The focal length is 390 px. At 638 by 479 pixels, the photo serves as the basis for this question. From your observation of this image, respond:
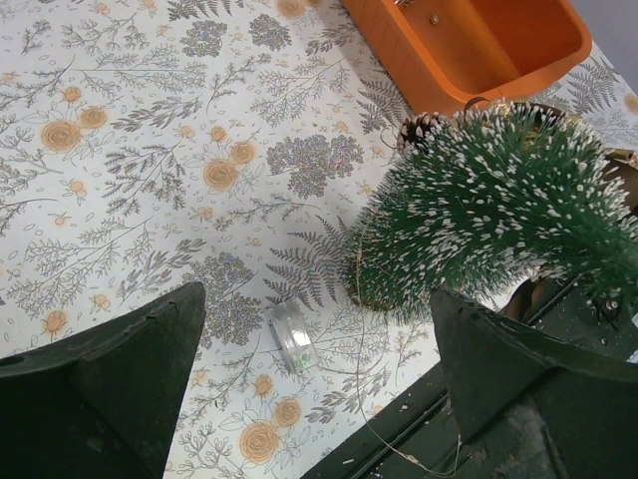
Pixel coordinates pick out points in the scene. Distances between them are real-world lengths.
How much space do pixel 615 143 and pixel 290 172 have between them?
563mm

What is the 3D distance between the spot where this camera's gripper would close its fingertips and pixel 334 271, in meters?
0.324

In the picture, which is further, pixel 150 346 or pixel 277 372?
pixel 277 372

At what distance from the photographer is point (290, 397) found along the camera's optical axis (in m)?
0.421

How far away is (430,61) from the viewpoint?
0.459 meters

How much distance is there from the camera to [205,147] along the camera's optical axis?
1.565 feet

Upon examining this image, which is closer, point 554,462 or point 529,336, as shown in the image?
point 554,462

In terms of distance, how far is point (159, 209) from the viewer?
1.454 ft

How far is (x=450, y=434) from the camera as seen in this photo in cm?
45.2

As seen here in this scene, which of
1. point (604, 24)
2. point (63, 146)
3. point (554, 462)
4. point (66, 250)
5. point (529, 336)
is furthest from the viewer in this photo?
point (604, 24)

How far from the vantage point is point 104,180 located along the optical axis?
0.438 metres

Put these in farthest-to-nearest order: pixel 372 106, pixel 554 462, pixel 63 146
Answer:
pixel 372 106
pixel 63 146
pixel 554 462

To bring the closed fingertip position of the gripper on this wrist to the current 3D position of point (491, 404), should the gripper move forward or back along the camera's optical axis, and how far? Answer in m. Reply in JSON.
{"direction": "back", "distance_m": 0.053}

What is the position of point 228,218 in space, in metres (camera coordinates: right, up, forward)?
(-0.108, 0.030, 0.459)

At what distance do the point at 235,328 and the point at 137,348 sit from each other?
13.49 inches

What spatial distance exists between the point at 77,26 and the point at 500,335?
1.962 feet

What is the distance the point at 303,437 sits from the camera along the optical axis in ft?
1.356

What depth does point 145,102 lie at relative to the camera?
0.475 m

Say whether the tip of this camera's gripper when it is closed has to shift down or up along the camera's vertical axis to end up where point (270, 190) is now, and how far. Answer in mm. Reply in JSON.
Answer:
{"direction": "up", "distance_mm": 85}

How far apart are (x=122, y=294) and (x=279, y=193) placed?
21.1cm

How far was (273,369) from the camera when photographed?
1.394 feet

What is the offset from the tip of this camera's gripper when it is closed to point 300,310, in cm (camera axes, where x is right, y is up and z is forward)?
(-2.0, -5.5, 28.0)

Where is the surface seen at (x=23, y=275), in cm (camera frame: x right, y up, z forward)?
(-30.4, -3.3, 39.3)

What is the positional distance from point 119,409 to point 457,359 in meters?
0.094

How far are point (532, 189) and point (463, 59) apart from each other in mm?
539

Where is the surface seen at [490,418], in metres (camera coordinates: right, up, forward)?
(0.043, -0.044, 0.097)
